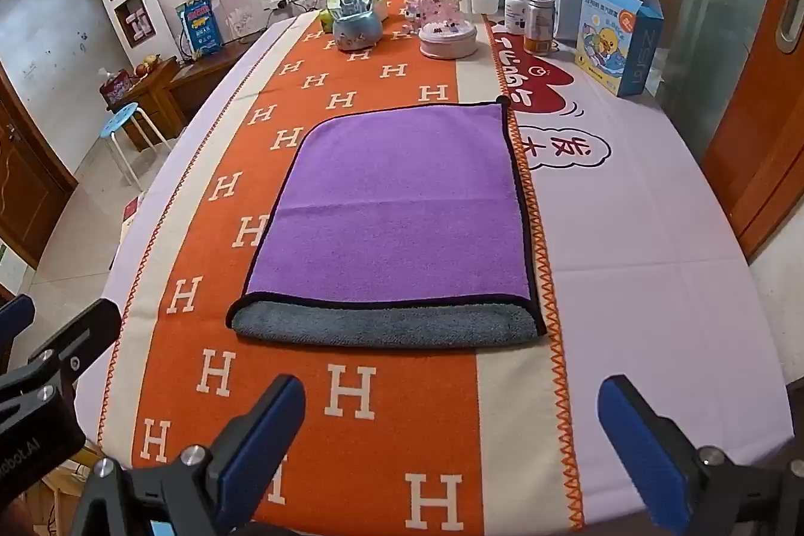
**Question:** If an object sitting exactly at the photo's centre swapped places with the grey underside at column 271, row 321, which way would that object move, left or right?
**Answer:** left

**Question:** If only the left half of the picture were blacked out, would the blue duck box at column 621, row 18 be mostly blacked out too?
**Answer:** no

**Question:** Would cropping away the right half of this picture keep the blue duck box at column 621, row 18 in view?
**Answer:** no

